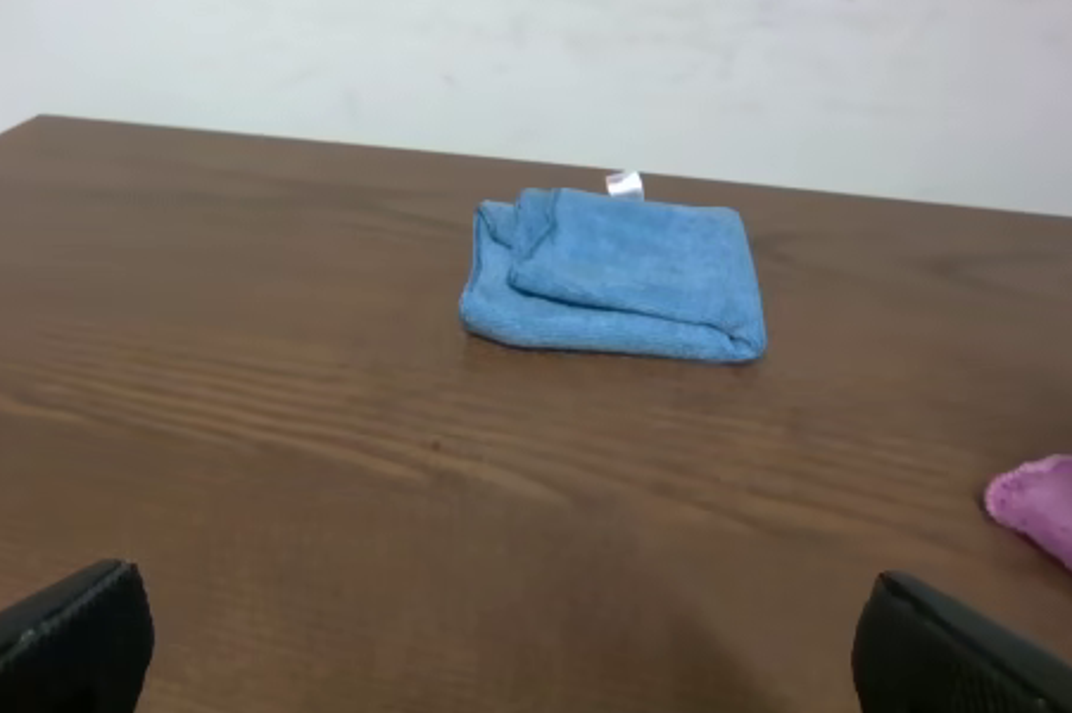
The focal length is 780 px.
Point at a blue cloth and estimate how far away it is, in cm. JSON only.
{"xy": [604, 274], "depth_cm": 41.8}
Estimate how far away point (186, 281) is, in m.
0.46
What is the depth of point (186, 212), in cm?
54.0
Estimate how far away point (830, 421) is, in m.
0.36
